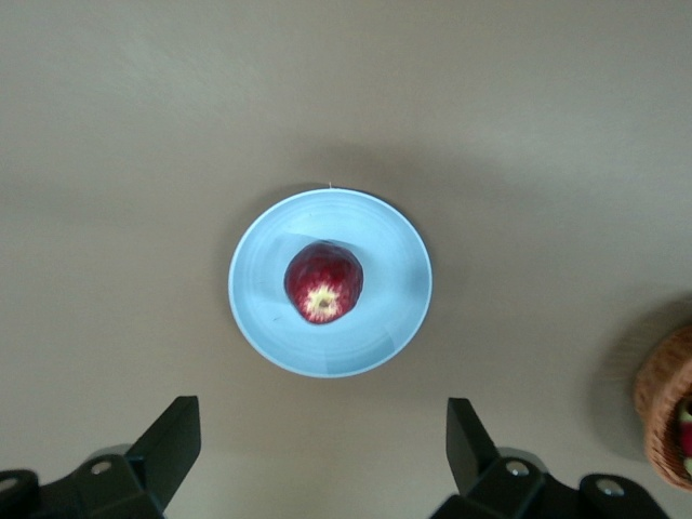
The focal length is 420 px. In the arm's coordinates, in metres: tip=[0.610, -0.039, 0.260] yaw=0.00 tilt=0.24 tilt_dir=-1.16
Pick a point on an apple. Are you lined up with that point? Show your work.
Apple: pixel (324, 280)
Where the gripper would land: (314, 272)
Error right in the picture ≈ 0.008 m
Error up in the picture ≈ -0.005 m
Picture right, in the arm's axes = (cos(yaw), sin(yaw)) = (cos(0.00), sin(0.00)) = (1.000, 0.000)
Picture up, in the arm's axes = (-sin(yaw), cos(yaw)) = (0.000, 1.000)
Move = error right * picture right + error up * picture up = 0.008 * (1.000, 0.000) + (-0.005) * (0.000, 1.000) = (0.008, -0.005) m
Goal = tip + move = (0.610, -0.039) + (0.008, -0.005) = (0.618, -0.044) m
Distance to move = sqrt(0.008^2 + (-0.005)^2) = 0.009 m
Lined up (within 0.02 m)? 0.009 < 0.02, so yes
